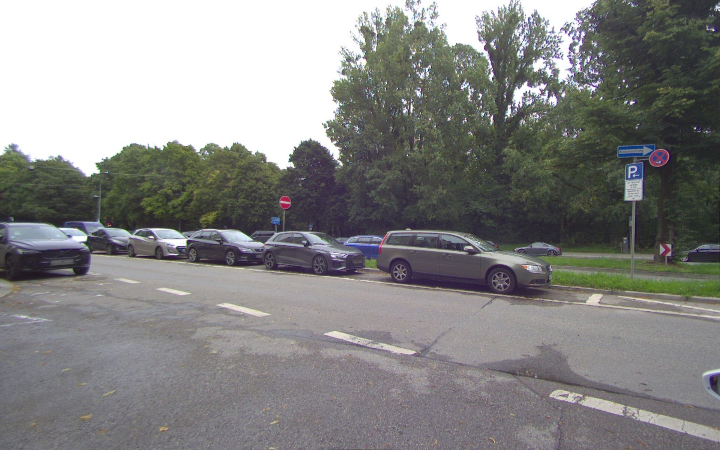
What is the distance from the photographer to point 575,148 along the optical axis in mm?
18813

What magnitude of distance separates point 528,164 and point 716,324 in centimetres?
3601

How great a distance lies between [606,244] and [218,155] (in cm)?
6428

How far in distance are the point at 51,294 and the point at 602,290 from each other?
12649 mm

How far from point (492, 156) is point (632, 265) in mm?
34410

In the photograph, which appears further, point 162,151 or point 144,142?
point 144,142

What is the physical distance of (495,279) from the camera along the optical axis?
9.09m

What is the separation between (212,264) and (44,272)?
494cm

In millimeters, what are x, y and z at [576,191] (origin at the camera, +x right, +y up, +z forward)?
(22390, 3668, 38607)

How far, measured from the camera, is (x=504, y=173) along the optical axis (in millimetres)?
47496

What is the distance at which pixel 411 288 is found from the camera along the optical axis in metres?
9.14

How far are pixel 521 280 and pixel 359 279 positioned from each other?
4.30 metres

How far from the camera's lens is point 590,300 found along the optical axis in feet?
25.8

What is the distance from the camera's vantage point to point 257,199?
57.5 meters

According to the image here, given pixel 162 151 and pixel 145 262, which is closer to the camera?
pixel 145 262

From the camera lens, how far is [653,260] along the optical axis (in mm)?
16983

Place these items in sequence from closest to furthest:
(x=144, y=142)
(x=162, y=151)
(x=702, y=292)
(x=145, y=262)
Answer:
(x=702, y=292), (x=145, y=262), (x=162, y=151), (x=144, y=142)

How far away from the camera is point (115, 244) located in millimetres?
20600

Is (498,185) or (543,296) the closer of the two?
(543,296)

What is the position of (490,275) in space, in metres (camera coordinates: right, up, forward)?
(3.18, -1.15, 9.20)

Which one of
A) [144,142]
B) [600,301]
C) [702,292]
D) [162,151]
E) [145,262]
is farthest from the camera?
[144,142]

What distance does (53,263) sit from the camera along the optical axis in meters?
10.9

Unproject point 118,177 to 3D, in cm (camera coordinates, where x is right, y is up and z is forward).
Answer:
(-4693, 929, 7091)
